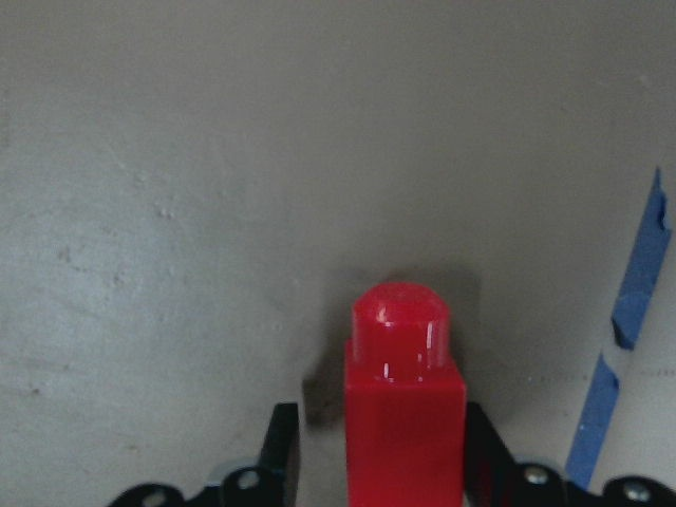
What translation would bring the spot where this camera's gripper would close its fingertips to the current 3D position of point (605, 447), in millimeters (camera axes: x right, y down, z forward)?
(76, 5, 2)

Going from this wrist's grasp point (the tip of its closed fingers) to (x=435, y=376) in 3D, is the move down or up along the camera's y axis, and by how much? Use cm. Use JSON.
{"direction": "up", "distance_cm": 2.7}

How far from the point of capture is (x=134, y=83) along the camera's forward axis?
13.8 cm

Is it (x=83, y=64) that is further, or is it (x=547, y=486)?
(x=83, y=64)

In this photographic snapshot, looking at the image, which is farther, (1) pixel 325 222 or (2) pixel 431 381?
(1) pixel 325 222

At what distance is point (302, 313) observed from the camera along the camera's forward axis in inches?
5.99

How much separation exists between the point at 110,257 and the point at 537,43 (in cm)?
13.9

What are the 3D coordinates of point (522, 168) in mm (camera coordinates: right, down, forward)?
(51, -24, 141)

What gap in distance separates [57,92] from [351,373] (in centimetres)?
11.5

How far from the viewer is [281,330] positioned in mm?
154

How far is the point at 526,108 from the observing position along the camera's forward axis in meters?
0.138

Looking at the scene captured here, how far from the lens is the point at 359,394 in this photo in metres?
0.125

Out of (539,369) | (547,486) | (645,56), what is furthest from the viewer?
(539,369)

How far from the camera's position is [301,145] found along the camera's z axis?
14.1 centimetres

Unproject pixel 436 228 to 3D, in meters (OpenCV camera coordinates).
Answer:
(0.027, -0.006, 0.146)

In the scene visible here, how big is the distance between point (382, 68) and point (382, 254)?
0.053 metres

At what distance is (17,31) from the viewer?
0.443 feet

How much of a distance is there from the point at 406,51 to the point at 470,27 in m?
0.018

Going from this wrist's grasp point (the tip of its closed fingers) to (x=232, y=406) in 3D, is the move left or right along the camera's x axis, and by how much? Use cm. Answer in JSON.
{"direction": "left", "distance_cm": 4.7}

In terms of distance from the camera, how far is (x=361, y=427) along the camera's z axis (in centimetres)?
12.6

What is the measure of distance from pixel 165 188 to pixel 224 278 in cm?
3.2

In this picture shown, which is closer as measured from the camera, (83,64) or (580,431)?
(83,64)

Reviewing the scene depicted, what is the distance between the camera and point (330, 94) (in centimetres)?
13.8

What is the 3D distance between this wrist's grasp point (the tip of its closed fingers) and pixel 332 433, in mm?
15

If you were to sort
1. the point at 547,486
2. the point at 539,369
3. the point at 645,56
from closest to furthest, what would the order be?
1. the point at 547,486
2. the point at 645,56
3. the point at 539,369

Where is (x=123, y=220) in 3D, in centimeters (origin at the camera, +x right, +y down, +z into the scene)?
(-6.6, -0.9, 14.7)
